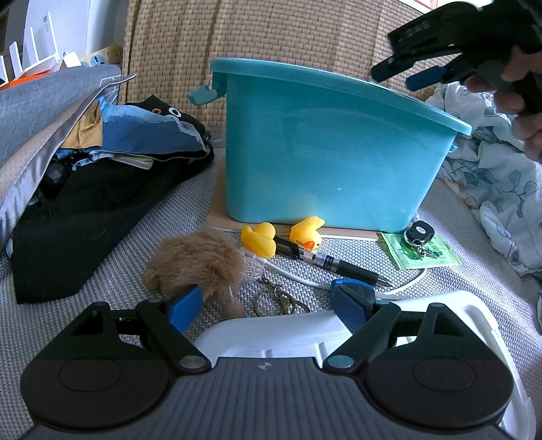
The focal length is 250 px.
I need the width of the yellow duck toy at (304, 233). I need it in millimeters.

Approx. 27mm.

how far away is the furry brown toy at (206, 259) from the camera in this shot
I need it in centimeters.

Approx. 15.5cm.

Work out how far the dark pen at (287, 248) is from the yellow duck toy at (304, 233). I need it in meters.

Approx. 0.021m.

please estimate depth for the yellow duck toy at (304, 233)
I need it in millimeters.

Approx. 228mm.

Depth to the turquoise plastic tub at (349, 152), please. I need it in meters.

Approx. 0.205m.

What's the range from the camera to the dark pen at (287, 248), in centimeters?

Approx. 22.6cm.

